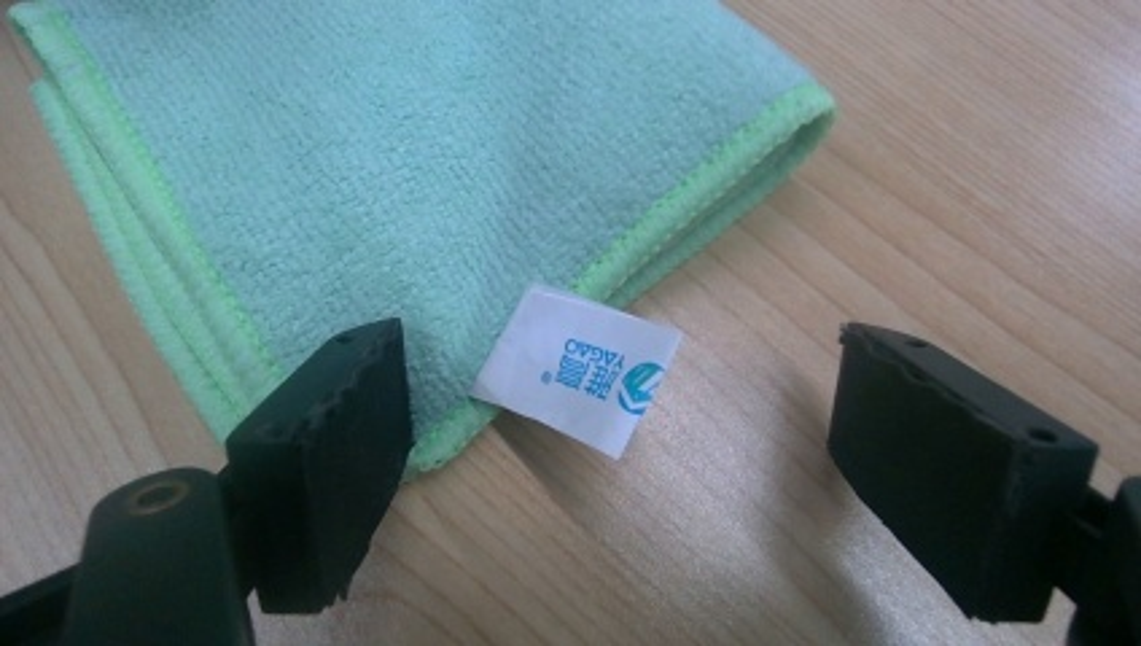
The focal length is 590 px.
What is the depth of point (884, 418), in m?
0.078
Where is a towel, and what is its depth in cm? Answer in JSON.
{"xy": [353, 162], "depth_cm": 10.7}
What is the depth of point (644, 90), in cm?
11.0
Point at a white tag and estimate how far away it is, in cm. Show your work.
Pixel: (577, 367)
Endpoints: (505, 333), (653, 397)
Size in the image = √((653 - 505)² + (397 - 333)²) = 161 px
Physical size ≈ 2.5 cm
Distance from the camera = focal length · physical size / size in the image = 590 · 2.5 / 161 = 9.2 cm
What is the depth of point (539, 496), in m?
0.103
